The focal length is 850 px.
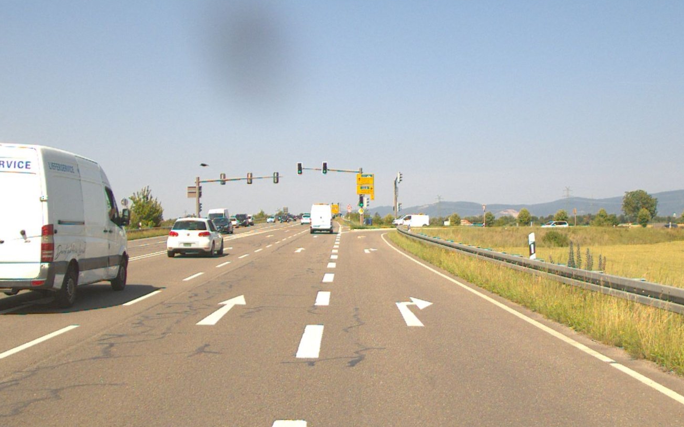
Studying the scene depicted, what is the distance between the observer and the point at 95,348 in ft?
33.8

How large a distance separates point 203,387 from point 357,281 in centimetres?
1369

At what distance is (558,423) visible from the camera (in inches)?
253

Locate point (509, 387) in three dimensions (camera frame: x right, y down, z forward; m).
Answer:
(1.56, 1.55, 7.85)

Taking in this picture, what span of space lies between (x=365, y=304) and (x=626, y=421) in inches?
376

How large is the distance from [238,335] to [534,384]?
4725 mm

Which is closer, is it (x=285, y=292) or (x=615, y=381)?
(x=615, y=381)

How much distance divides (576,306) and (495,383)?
5.28m

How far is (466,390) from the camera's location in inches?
307

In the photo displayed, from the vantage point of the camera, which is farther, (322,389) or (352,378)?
(352,378)

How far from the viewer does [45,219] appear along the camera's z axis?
13.5 metres

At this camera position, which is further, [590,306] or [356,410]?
[590,306]

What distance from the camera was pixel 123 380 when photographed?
8321 mm

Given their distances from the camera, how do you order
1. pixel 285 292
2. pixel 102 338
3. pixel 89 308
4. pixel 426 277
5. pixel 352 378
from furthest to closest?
pixel 426 277 > pixel 285 292 > pixel 89 308 > pixel 102 338 > pixel 352 378

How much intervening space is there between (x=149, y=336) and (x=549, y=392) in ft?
18.9

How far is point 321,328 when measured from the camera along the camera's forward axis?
1219 centimetres

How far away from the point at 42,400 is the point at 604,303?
310 inches

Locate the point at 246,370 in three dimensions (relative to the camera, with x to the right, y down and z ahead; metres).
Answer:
(-0.97, 1.54, 8.79)

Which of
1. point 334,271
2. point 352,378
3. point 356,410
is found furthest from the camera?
point 334,271

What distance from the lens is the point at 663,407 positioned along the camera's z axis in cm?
704

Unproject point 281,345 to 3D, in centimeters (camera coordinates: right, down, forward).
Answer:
(-74, 156, 1059)

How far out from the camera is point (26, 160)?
1322 cm

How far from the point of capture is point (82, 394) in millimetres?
7705
